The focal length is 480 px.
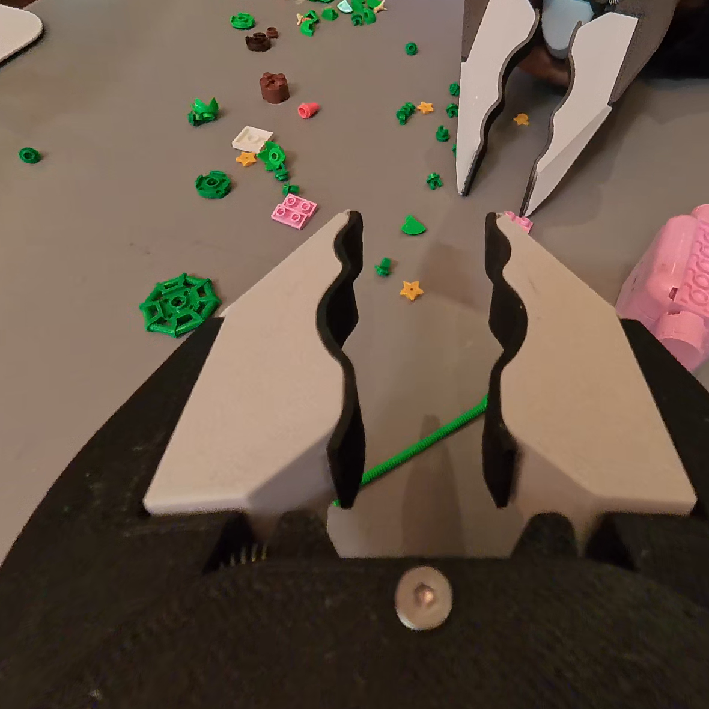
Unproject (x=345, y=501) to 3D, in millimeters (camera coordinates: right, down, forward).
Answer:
(-1, 37, 139)

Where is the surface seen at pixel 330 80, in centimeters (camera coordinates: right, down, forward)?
(-1.5, -17.4, 28.6)

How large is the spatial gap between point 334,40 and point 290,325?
11.83 inches

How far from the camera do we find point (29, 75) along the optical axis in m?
0.293

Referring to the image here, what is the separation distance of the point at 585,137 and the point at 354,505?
0.186m

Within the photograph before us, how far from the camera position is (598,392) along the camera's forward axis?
0.075 metres

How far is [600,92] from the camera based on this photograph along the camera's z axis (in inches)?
7.51

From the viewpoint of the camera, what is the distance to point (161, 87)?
0.286m

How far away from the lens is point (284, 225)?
0.764 ft

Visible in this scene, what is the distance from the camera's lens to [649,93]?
0.275 meters

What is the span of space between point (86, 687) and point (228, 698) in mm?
13

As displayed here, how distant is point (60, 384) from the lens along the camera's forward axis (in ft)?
0.662

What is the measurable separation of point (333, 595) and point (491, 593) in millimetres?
17

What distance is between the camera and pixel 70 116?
274 mm

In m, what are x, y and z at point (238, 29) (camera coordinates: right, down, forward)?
(-0.079, -0.225, 0.315)

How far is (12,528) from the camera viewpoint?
0.591 feet
